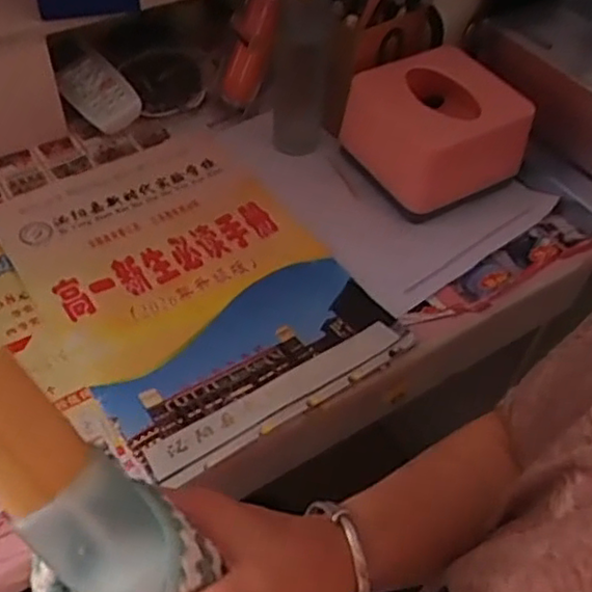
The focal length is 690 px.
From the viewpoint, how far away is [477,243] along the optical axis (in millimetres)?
554

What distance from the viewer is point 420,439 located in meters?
0.67

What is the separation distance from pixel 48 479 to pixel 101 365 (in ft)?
0.74

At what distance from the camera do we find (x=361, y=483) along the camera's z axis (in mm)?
660

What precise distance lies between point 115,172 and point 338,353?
0.848 feet

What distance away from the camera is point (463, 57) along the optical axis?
60.4 centimetres

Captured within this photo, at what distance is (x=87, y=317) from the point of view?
1.559 ft

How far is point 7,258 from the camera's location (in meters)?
0.51

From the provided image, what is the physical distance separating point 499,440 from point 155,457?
20.1cm

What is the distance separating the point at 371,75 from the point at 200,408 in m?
0.32

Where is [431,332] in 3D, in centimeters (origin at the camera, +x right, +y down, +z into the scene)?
(9.6, 2.6, 49.2)

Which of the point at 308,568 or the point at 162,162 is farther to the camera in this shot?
the point at 162,162

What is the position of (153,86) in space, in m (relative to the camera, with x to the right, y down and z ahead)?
(-0.139, -0.204, 0.667)

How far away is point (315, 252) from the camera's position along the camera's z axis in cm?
53.2

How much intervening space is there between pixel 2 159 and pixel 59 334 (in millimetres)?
214

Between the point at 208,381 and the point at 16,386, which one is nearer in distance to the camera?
the point at 16,386

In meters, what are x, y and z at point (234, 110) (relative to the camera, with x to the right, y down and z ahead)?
(-0.059, -0.176, 0.650)

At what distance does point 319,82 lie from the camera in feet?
2.02

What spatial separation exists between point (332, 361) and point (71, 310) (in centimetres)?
18.8

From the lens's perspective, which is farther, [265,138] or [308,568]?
[265,138]

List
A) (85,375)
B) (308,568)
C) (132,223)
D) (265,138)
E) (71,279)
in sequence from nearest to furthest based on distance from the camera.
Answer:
(308,568)
(85,375)
(71,279)
(132,223)
(265,138)

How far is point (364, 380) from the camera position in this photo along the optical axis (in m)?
0.46

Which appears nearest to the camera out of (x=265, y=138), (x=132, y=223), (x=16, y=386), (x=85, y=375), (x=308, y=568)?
(x=16, y=386)
